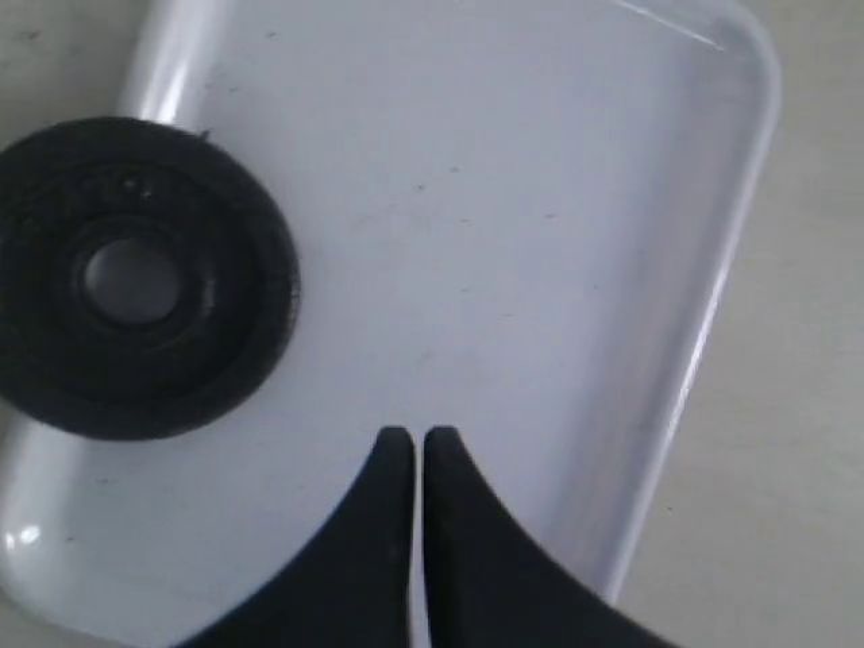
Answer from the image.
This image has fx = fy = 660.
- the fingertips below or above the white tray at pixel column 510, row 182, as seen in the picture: below
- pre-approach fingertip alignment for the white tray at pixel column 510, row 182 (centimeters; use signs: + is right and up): (3, 3)
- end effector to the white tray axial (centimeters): 13
